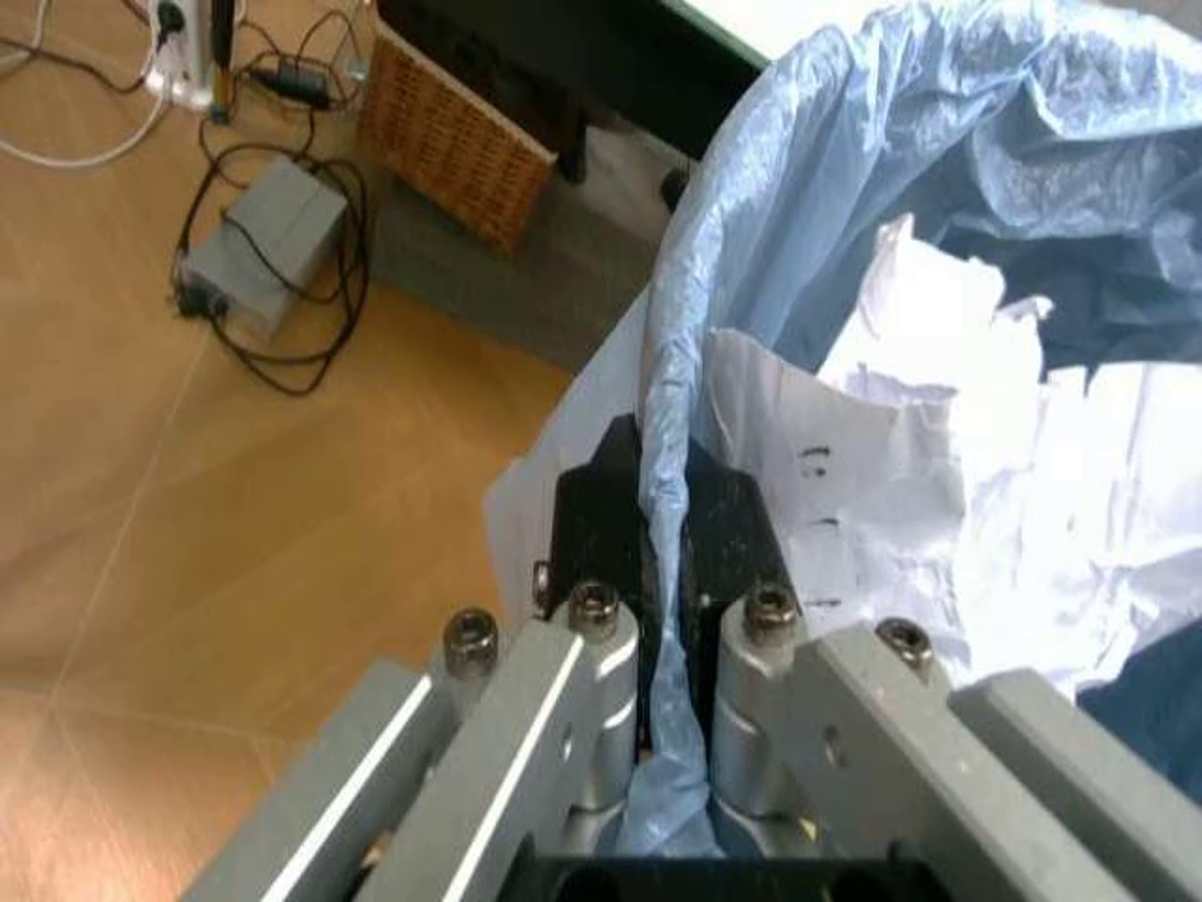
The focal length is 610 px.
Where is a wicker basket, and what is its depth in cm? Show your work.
Position in the image: (423, 123)
Endpoints: (406, 181), (474, 94)
Span in pixels = √((474 - 406)² + (181 - 94)²) = 110 px
Actual span ≈ 17.1 cm
Depth = focal length × actual span / span in pixels = 610 × 17.1 / 110 = 94.8 cm
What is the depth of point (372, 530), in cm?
87.1
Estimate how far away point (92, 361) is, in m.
0.797
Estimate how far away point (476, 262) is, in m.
1.032
